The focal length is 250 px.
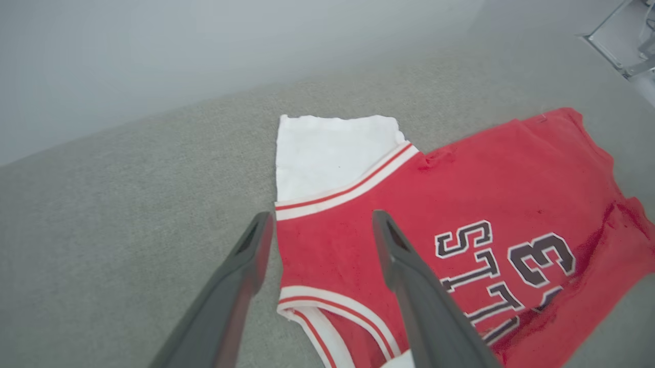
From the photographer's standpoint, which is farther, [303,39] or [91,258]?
[303,39]

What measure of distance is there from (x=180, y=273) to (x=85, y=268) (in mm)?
95

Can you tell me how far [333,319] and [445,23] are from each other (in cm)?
58.0

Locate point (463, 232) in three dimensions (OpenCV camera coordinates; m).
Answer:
(0.149, 0.059, 0.272)

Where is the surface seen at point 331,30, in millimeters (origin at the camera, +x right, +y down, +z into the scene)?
(10, -256, 434)

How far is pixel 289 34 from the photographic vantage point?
16.25 inches

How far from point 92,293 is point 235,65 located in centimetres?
36.8

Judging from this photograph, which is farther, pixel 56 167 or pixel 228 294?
pixel 56 167

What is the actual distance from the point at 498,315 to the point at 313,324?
180mm

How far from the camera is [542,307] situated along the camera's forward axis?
0.249 m

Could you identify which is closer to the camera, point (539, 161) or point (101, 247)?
point (101, 247)

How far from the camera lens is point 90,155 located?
0.294 meters

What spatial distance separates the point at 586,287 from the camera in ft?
0.865

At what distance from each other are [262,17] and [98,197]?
0.321 m

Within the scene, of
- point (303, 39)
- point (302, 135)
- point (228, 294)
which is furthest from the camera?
point (303, 39)

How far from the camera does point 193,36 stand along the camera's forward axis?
36.0cm

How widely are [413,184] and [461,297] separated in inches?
4.91

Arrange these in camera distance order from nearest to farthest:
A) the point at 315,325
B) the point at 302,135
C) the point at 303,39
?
the point at 315,325
the point at 302,135
the point at 303,39

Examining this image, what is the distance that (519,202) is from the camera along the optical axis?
294 mm

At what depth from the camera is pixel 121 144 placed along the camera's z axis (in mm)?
303

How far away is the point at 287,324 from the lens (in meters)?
0.223

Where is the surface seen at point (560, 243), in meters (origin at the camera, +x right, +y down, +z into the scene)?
(0.267, 0.075, 0.277)

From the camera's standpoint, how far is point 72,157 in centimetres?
29.3
